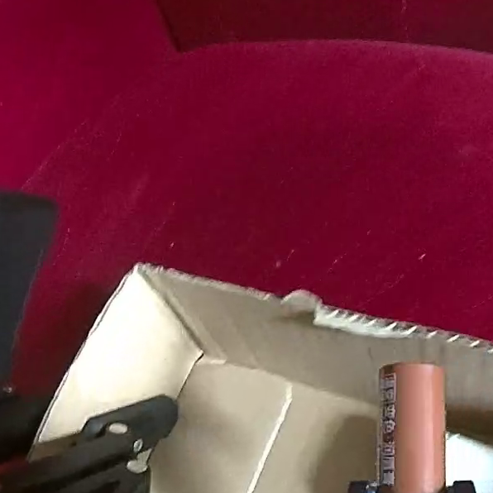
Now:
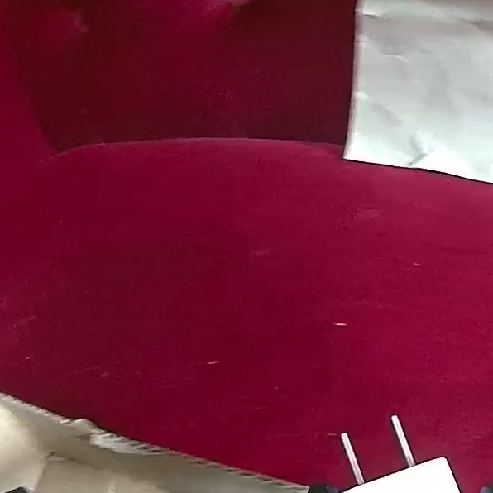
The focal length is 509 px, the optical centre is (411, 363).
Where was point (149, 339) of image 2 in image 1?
[339, 230]
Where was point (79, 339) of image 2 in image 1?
[244, 228]
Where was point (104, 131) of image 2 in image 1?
[244, 32]
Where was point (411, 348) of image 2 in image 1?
out of view
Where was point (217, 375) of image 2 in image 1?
[432, 274]
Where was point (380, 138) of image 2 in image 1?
out of view
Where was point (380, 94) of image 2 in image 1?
out of view
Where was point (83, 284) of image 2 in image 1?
[244, 172]
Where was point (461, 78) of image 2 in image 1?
out of view
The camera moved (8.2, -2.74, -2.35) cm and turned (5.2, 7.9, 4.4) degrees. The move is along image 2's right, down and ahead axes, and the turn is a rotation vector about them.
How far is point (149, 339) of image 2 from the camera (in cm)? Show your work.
Same point in image 1: (339, 230)
Lens distortion: too large to triangulate
Depth by eye ≈ 28.1 cm
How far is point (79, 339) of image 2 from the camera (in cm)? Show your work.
Same point in image 1: (244, 228)
Lens distortion: too large to triangulate
Depth by eye ≈ 28.1 cm
